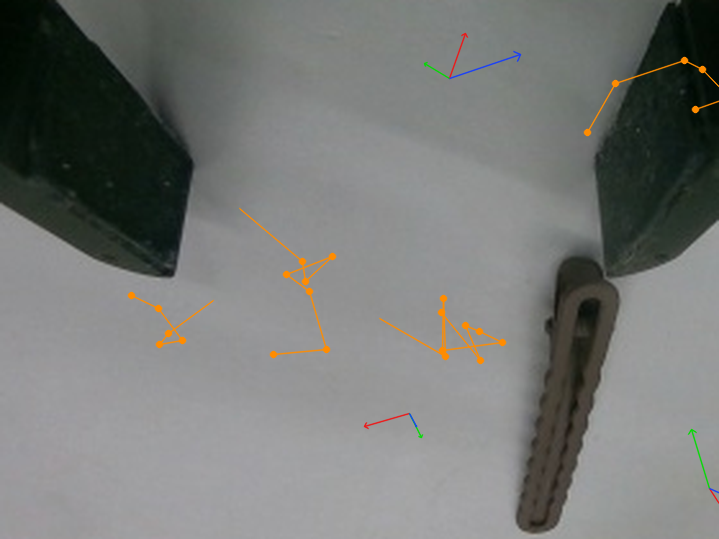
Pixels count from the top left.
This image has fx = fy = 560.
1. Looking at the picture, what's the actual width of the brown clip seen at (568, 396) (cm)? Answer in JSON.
{"result_cm": 1.1}
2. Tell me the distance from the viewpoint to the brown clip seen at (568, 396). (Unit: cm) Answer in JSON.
{"result_cm": 11.8}
